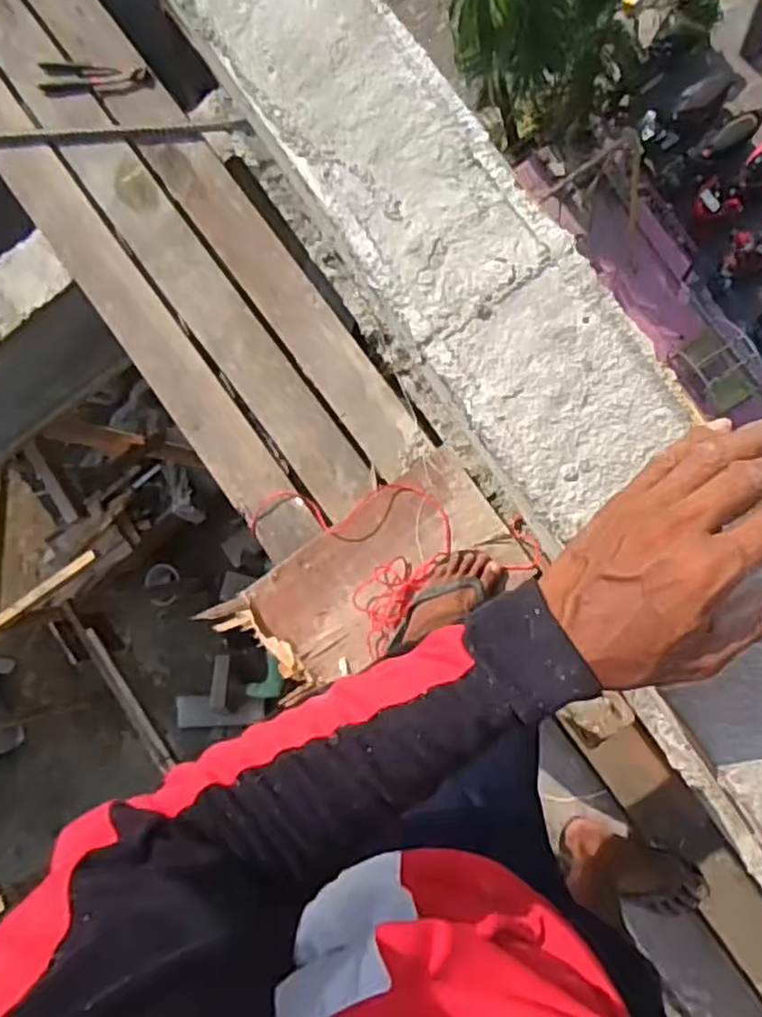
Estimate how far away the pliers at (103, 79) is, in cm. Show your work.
Edge pixels: (38, 83), (154, 83)
Actual size parallel to the image plane: about 22.8 cm
Size in pixels = 154 - 38 = 116 px
Focal length: about 730 px
Distance = focal length * actual size / size in pixels = 730 * 22.8 / 116 = 143.5 cm
